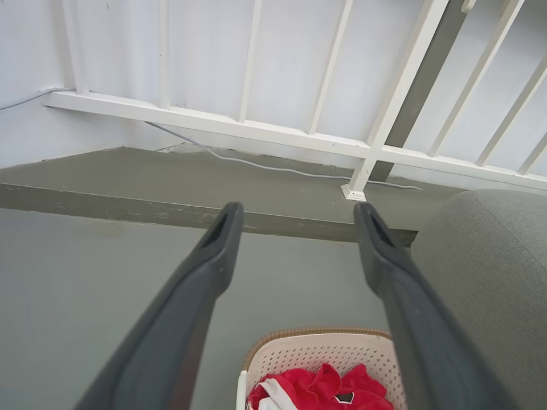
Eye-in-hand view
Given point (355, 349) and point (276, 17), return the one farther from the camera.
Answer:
point (276, 17)
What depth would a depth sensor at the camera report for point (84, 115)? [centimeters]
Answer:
~74.2 centimetres
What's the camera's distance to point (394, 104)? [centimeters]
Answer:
~72.0 centimetres
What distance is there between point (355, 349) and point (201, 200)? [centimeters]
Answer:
~49.6 centimetres
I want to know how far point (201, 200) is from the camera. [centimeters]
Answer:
~74.1 centimetres
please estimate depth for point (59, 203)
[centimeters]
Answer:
~68.5 centimetres
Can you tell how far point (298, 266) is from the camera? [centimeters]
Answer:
~72.5 centimetres
